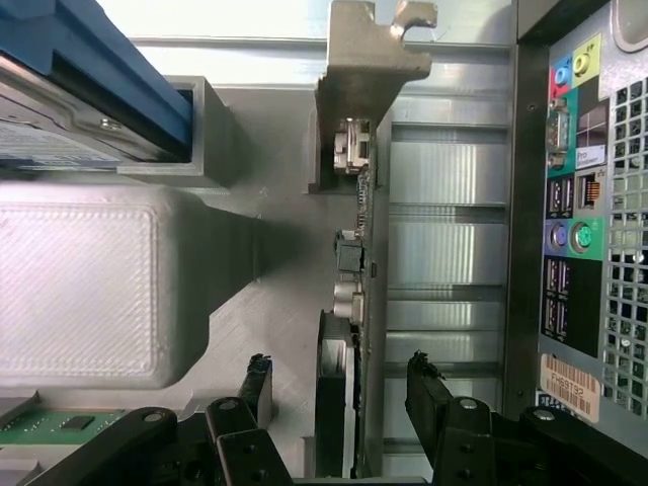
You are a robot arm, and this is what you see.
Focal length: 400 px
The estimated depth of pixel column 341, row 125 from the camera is 11.8 cm.
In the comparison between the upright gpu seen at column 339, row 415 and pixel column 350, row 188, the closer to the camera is the upright gpu seen at column 339, row 415.
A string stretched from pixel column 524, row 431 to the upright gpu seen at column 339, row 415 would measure 5.0 cm.
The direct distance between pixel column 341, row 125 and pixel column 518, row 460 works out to 9.7 cm.
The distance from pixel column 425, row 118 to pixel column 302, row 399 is 15.2 cm.
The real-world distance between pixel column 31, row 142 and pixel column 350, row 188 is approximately 12.1 cm.
